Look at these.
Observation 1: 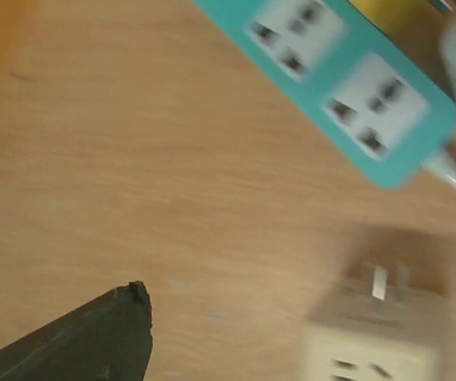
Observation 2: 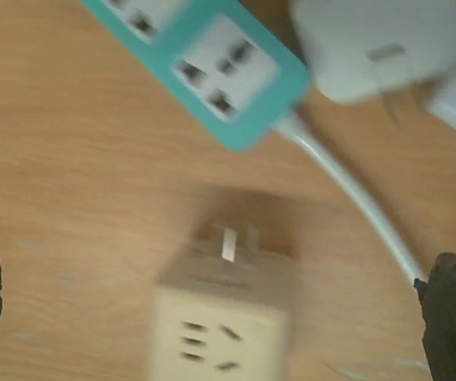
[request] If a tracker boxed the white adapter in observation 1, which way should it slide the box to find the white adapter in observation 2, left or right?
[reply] Left.
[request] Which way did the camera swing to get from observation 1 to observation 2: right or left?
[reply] Right.
